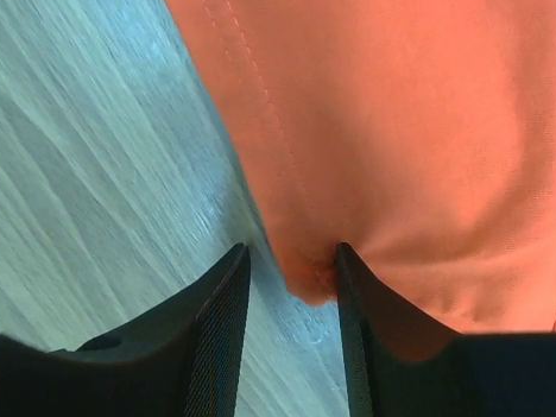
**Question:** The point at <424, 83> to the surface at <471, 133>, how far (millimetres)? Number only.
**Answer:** 19

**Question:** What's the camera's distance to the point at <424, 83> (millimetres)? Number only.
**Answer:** 120

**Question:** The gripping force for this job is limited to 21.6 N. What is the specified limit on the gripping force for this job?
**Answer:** The gripping force is limited to 21.6 N.

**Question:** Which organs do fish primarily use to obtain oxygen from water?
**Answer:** Gills

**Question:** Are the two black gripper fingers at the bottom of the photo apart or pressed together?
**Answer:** The tips of the gripper fingers are apart.

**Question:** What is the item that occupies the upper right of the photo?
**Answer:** An orange piece of fabric

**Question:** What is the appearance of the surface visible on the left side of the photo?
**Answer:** It is a pale grey surface with a streaked, wood-grain pattern.

